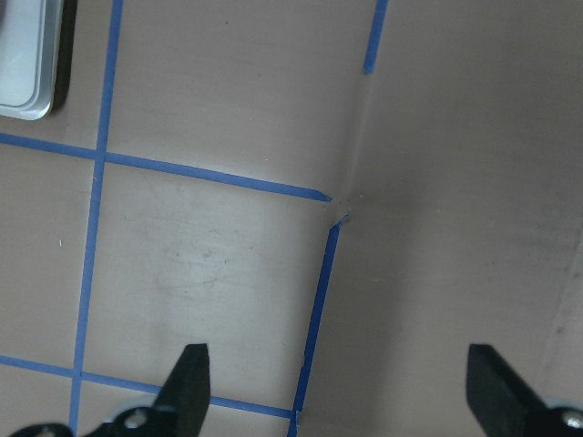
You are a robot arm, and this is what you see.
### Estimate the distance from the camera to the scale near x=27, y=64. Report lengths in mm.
378 millimeters.

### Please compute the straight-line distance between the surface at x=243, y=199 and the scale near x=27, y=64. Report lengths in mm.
228 millimeters.

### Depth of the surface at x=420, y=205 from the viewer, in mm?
411 millimeters.

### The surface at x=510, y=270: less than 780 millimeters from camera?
Yes.

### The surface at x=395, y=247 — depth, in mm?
418 millimeters.

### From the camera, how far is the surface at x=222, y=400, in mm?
448 millimeters.

